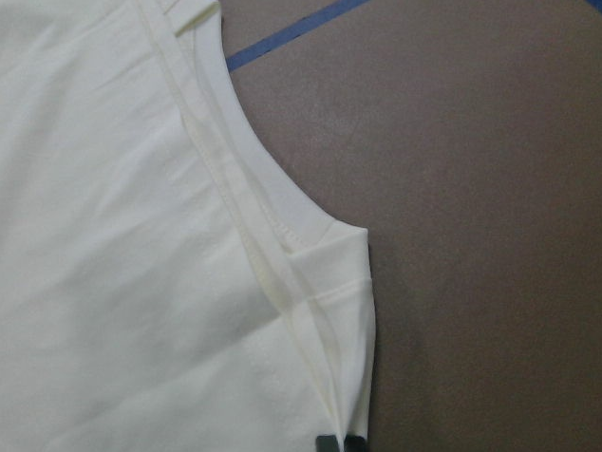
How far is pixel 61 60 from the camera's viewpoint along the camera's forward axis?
0.867ft

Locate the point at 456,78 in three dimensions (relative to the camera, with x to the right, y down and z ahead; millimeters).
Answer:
(77, -74, 218)

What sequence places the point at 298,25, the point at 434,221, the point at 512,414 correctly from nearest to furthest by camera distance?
the point at 512,414, the point at 434,221, the point at 298,25

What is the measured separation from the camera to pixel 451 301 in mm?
177

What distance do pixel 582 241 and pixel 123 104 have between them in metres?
0.231

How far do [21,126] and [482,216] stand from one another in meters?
0.247

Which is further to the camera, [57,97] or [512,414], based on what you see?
[57,97]

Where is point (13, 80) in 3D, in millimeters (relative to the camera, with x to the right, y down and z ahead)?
(-173, -88, 264)

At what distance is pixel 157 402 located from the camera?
0.578 ft

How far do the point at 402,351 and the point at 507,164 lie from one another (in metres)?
0.096

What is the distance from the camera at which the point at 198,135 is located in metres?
0.224

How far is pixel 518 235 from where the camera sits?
18.3 cm

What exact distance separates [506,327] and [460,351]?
0.020m

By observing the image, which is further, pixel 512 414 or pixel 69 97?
pixel 69 97

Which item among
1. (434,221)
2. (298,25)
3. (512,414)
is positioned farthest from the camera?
(298,25)

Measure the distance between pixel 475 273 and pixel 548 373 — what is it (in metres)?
0.045

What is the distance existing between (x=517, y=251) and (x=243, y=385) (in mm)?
123

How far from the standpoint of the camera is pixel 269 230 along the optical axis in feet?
0.647

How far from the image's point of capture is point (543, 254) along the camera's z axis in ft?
0.586

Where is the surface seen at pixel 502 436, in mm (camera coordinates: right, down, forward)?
(72, 75, 156)

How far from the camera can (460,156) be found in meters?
0.201

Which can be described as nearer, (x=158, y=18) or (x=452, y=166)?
(x=452, y=166)

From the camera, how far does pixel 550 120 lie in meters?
0.201
